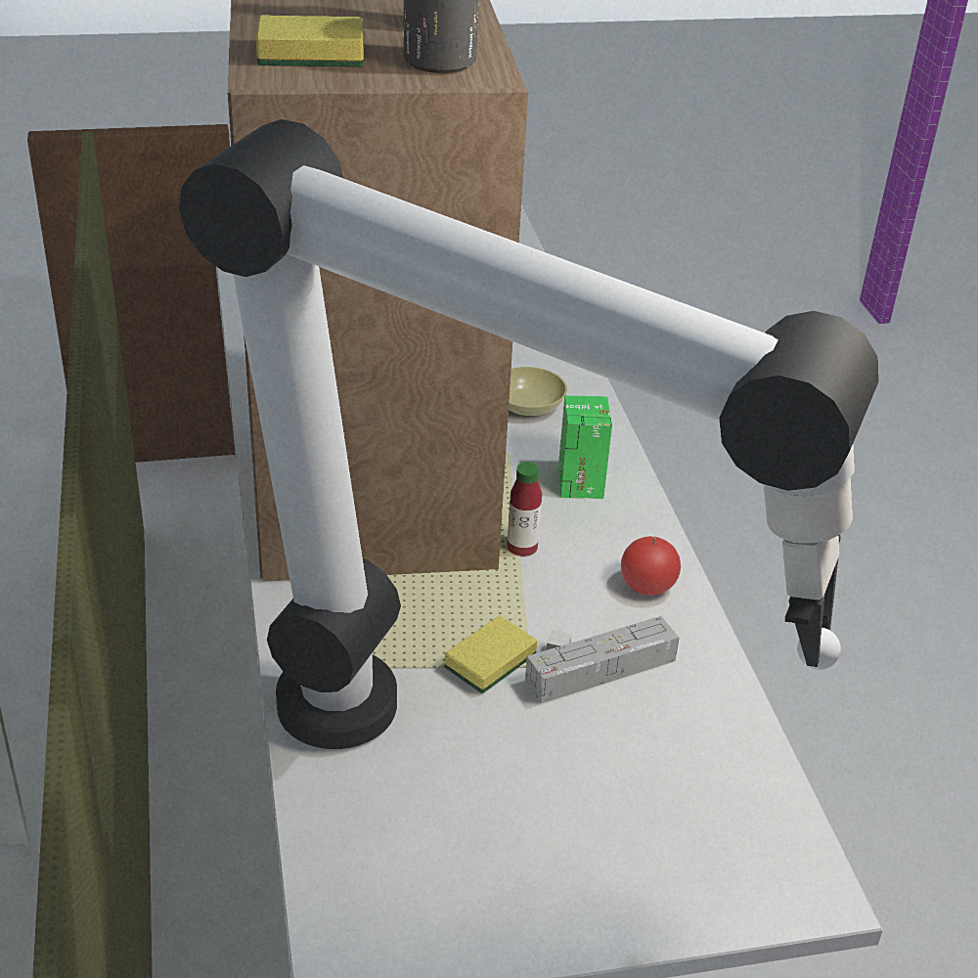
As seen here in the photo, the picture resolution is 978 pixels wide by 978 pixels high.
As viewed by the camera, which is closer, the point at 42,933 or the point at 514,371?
the point at 42,933

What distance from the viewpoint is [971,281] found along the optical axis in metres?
4.43

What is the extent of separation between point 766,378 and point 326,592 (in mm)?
595

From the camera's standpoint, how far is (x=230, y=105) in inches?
58.25

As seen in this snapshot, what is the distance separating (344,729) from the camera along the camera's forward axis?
5.289 feet

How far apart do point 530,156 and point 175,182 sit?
220.1 cm

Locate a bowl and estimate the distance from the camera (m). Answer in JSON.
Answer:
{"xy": [535, 390], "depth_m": 2.248}

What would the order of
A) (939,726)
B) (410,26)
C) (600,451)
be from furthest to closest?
(939,726), (600,451), (410,26)

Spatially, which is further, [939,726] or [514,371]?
[939,726]

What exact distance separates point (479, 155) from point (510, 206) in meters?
0.07

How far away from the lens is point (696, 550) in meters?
3.30

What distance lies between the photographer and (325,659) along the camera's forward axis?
1555 mm

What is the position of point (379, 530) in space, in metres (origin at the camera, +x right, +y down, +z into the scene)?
(-0.140, 0.053, 1.833)

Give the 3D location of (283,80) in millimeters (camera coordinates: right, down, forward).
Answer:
(-217, -431, 1505)

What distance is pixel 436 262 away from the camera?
1.24 metres

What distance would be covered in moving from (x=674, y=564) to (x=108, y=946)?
2.739 ft

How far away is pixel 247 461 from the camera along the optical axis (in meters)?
2.07

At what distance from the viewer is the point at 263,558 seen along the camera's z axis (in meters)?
1.84
